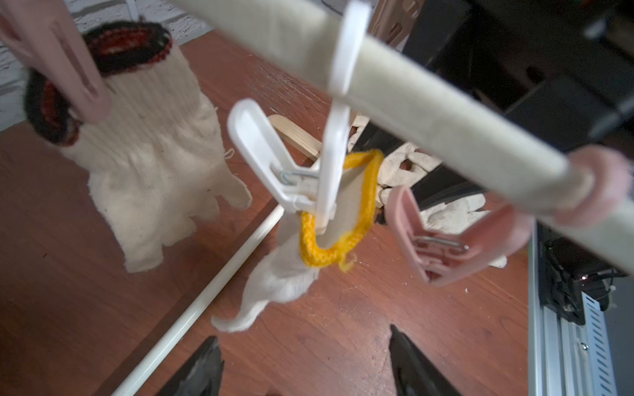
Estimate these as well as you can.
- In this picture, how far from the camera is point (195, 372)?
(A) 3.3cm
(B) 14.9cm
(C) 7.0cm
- (C) 7.0cm
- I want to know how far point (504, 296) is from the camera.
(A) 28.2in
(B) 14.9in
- (B) 14.9in
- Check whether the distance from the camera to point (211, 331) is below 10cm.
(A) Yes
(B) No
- (B) No
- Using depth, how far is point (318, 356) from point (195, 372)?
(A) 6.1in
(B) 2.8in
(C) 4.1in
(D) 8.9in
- (D) 8.9in
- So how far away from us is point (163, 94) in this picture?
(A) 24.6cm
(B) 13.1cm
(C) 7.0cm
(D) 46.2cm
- (B) 13.1cm
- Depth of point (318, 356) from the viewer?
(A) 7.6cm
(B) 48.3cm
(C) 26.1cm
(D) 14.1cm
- (C) 26.1cm
